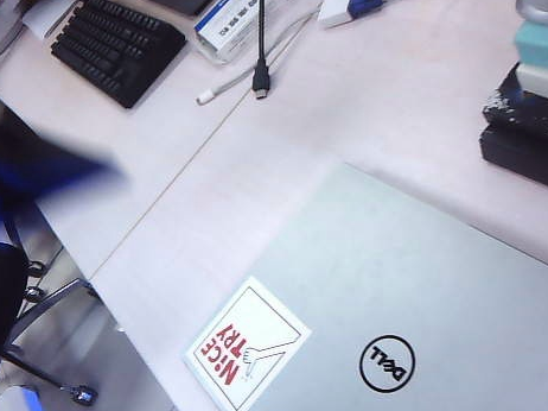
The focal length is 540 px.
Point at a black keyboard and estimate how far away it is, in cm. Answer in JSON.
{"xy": [116, 46], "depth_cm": 83.4}
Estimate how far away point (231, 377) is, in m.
0.45
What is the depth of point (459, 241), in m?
0.39
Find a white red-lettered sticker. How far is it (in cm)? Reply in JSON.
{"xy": [244, 347], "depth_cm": 45.4}
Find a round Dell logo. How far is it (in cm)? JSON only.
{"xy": [386, 364], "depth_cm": 37.8}
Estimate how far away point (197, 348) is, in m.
0.49
